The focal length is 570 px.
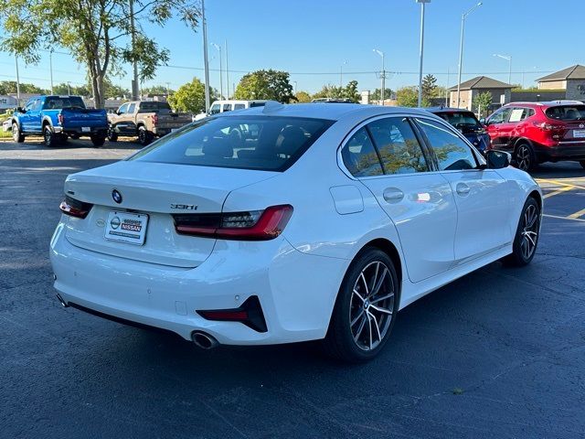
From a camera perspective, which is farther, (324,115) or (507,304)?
(507,304)

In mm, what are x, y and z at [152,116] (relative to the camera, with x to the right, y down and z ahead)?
(-5546, -4064, 22344)

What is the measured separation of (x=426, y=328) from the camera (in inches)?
174

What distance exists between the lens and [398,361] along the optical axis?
3.83 metres

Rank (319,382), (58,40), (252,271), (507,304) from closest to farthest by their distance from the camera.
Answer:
(252,271)
(319,382)
(507,304)
(58,40)

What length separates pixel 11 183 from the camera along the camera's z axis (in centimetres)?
1216

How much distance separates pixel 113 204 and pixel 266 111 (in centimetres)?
153

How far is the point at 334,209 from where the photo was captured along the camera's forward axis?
3381 millimetres

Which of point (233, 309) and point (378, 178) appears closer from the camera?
point (233, 309)

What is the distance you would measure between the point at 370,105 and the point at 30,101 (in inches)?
886

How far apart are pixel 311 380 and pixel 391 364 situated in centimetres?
60

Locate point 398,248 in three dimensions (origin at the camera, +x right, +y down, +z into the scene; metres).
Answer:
(0.73, 0.20, 3.90)

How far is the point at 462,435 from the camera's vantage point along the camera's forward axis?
2957 millimetres

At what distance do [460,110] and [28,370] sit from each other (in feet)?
38.1

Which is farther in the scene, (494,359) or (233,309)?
(494,359)

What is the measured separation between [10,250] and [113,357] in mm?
3439

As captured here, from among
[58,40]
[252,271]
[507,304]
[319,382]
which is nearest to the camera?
[252,271]

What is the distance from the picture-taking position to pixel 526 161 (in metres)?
14.5

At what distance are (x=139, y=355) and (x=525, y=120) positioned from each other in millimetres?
13191

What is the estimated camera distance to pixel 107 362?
12.3ft

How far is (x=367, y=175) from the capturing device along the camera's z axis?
3.82 metres

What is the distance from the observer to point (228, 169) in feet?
11.4

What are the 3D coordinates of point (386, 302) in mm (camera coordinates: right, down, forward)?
(656, 579, 3957)
